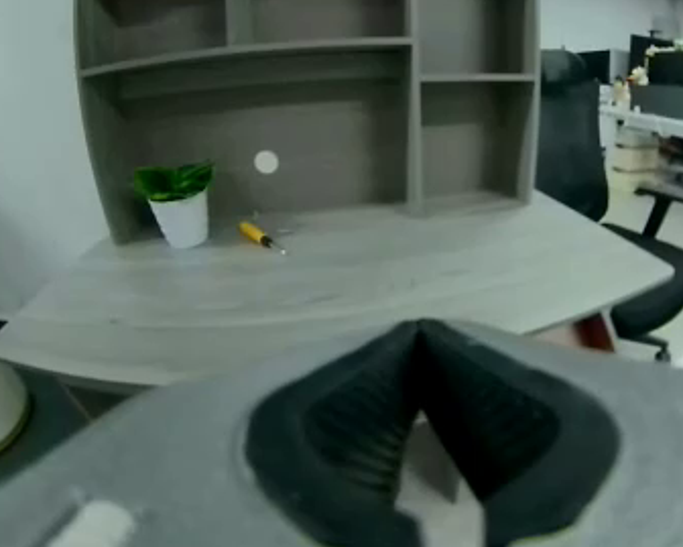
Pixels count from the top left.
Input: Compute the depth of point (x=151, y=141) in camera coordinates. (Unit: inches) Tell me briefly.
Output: Its depth is about 23.8 inches.
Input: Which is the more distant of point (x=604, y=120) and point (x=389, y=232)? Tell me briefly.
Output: The more distant is point (x=604, y=120).
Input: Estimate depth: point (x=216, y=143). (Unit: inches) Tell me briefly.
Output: The camera is 24.1 inches from point (x=216, y=143).
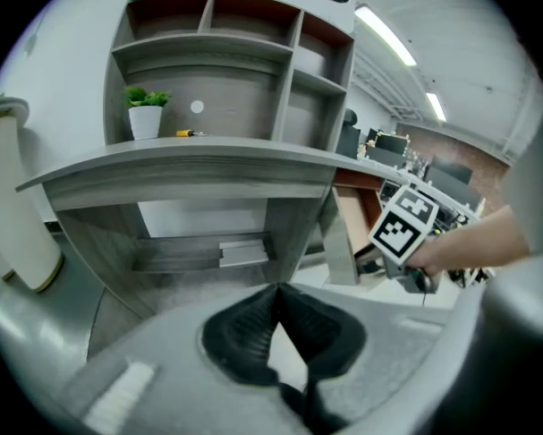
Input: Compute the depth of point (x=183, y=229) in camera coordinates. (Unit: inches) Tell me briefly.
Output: Its depth is about 23.2 inches.
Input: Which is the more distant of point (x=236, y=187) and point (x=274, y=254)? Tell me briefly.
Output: The more distant is point (x=274, y=254).
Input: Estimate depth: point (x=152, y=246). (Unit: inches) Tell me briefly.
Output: The camera is 17.8 inches from point (x=152, y=246).
